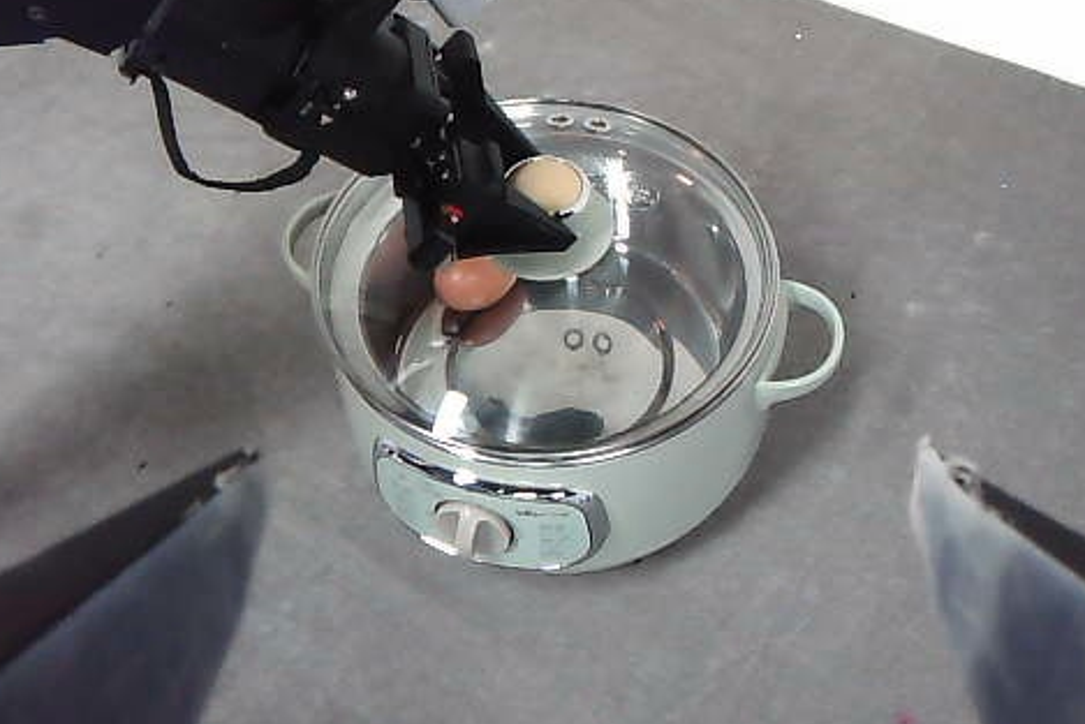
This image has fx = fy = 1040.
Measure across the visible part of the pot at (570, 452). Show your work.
Actual size ≈ 24.2 cm
Edges: (355, 439), (770, 231)
Size in pixels = √((770 - 355)² + (439 - 231)²) = 464 px
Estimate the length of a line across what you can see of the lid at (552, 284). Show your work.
Actual size ≈ 23.4 cm
Edges: (356, 388), (744, 185)
Size in pixels = √((744 - 356)² + (388 - 185)²) = 438 px
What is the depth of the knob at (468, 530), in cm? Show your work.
Actual size ≈ 3.9 cm
Edges: (435, 519), (509, 544)
Size in pixels = √((509 - 435)² + (544 - 519)²) = 78 px
Distance from the camera = focal length × actual size / size in pixels = 1040 × 3.9 / 78 = 52.0 cm
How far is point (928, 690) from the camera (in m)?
0.536
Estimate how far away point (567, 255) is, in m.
0.502
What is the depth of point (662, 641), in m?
0.553
